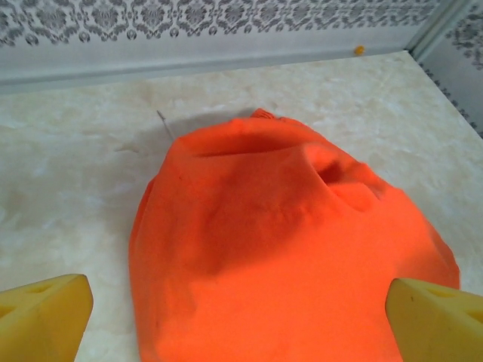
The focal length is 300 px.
(1) What's the distance from the claw tips to the orange cloth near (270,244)?
[A] 116 mm
[B] 70 mm
Solution: [A]
